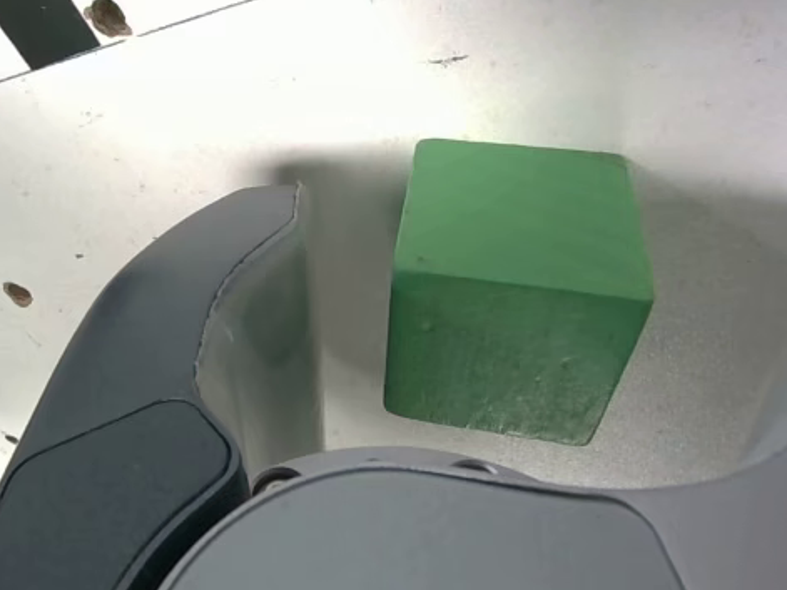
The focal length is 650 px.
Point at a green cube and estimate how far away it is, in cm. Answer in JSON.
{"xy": [523, 293], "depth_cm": 10.1}
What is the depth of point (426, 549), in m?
0.055
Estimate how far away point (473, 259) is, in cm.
10.5
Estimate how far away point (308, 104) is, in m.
0.134
